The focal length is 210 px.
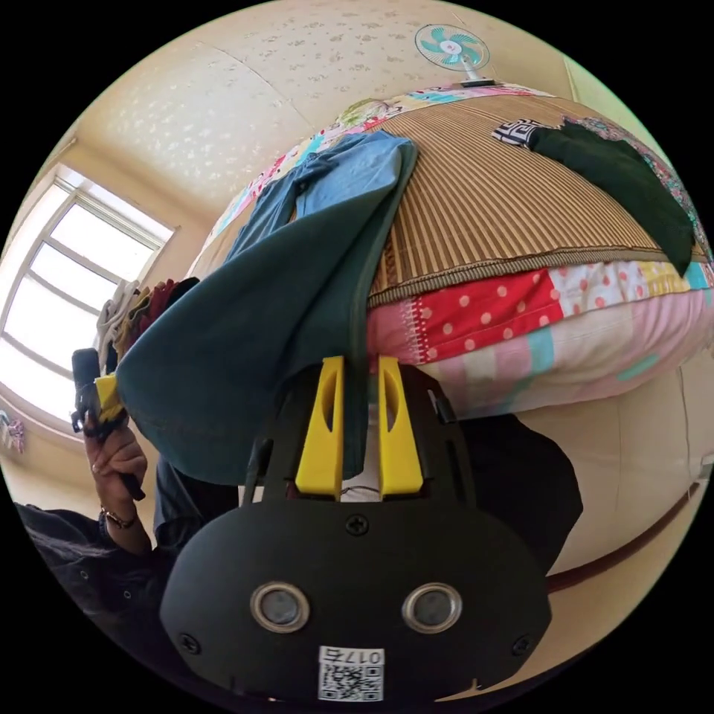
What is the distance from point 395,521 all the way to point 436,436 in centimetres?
3.8

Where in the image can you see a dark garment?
[625, 178]

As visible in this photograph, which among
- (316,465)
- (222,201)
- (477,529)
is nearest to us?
(477,529)

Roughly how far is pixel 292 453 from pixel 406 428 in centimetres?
4.3

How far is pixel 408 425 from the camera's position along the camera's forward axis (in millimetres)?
79

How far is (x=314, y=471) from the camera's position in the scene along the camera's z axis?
0.063 meters

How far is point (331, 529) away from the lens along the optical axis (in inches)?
1.70

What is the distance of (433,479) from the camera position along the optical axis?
0.060m

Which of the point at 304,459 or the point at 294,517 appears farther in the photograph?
the point at 304,459

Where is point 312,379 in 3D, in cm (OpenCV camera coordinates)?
(-2.2, 0.7, 10.1)

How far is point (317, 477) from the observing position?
0.202ft

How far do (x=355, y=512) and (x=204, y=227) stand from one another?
8.558 ft

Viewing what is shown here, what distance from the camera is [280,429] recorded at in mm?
77

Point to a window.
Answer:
(67,290)

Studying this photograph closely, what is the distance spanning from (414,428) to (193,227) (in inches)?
102.04

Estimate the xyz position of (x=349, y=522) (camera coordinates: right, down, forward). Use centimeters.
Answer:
(-0.2, 4.0, 4.5)

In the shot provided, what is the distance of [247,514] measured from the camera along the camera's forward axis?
0.145 ft

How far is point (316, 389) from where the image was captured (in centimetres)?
9.5

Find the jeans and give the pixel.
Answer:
[245,335]

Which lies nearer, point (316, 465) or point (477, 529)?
point (477, 529)
